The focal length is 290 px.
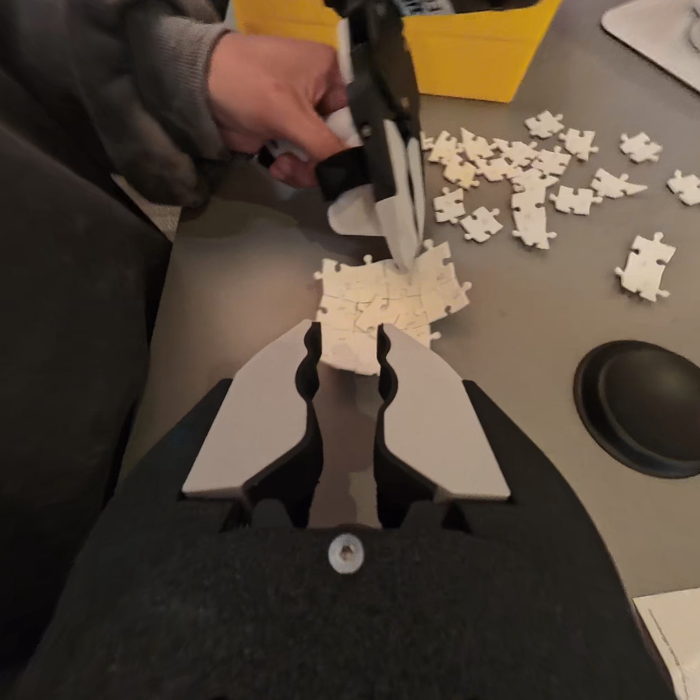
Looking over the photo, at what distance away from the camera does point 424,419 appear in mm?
79

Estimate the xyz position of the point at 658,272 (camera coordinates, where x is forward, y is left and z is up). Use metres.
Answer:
(0.228, -0.240, 0.060)

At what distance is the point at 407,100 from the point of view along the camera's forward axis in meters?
0.189

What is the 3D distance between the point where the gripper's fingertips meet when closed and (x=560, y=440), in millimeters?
165

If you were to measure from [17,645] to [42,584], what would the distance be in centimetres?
2.6

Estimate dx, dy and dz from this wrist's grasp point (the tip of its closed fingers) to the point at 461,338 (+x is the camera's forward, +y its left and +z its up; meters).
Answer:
(0.079, -0.085, -0.001)

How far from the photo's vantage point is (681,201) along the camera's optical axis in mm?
252

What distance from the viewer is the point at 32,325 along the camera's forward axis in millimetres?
154

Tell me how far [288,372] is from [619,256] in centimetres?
29.0

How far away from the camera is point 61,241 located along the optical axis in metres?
0.169

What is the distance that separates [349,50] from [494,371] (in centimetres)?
21.3

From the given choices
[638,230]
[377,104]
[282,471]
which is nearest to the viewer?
[282,471]

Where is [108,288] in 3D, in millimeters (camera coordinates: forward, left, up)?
(195, 161, 41)

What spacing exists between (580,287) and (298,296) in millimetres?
224

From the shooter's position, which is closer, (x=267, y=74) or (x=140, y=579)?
(x=140, y=579)

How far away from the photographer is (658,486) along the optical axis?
0.183m

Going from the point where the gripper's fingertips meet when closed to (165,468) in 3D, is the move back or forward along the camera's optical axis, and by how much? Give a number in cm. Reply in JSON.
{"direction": "back", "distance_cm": 7.7}

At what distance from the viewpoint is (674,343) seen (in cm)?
21.2

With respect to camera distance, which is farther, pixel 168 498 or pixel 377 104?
pixel 377 104

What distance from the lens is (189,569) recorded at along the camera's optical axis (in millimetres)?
47

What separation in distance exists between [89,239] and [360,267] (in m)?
0.177

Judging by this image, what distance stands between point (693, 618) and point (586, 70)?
477mm

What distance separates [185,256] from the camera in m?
0.259

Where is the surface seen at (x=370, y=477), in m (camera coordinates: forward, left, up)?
(0.192, -0.013, -0.083)

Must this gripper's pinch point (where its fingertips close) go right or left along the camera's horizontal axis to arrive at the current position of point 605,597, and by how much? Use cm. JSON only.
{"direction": "right", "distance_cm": 4.2}

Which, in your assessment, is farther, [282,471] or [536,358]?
[536,358]

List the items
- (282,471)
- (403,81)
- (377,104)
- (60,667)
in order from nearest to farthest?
(60,667), (282,471), (377,104), (403,81)
